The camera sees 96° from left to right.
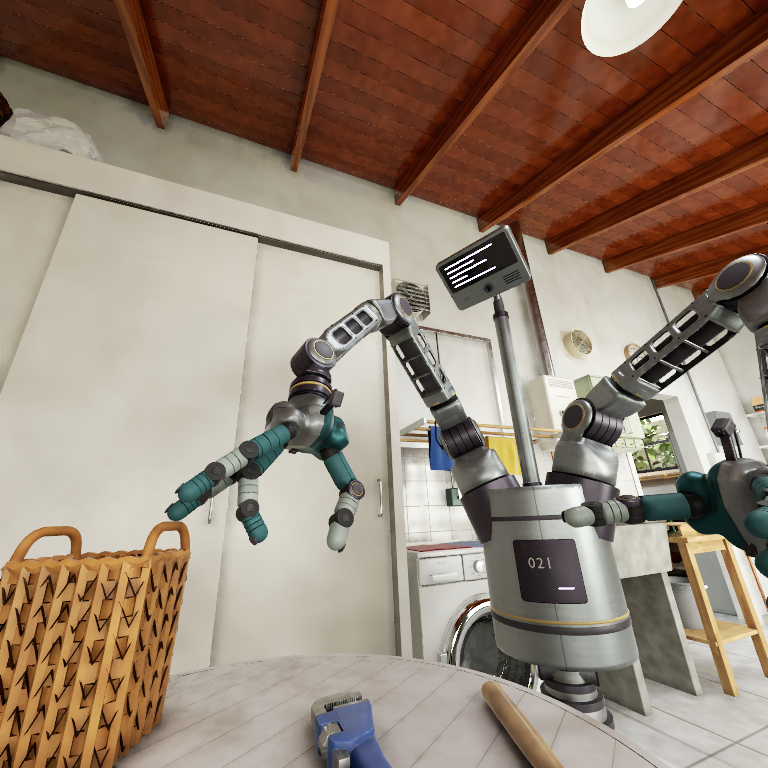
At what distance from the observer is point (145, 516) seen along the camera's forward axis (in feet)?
3.660

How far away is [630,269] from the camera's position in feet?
14.011

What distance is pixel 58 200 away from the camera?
1.382m

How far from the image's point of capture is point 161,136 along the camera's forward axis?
2.363m

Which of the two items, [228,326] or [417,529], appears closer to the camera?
[228,326]

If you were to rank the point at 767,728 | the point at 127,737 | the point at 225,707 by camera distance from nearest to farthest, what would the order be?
the point at 127,737, the point at 225,707, the point at 767,728

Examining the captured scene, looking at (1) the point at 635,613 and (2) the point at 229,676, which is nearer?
(2) the point at 229,676

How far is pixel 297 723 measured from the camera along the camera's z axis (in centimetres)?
48.0

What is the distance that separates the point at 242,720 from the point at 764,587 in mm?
4735

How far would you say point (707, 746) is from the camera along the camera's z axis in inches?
59.82

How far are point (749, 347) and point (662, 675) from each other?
160.96 inches

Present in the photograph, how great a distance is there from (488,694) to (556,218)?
149.01 inches

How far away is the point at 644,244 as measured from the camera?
364.9 cm

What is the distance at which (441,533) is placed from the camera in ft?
7.012

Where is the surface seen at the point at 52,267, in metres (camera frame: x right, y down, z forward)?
(-1.206, -0.424, 1.263)

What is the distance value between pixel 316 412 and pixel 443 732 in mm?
465

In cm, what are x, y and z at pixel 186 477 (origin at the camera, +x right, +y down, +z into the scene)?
(-68.0, 32.2, 119.6)

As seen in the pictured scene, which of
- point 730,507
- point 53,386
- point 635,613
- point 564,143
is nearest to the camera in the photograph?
point 730,507

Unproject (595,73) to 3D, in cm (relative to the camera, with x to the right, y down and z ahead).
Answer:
(115.6, -169.7, 189.7)

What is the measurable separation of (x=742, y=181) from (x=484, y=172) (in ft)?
6.251

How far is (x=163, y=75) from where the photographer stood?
2.157 metres

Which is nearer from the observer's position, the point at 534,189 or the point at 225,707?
the point at 225,707

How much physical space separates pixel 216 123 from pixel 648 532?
398.6 centimetres
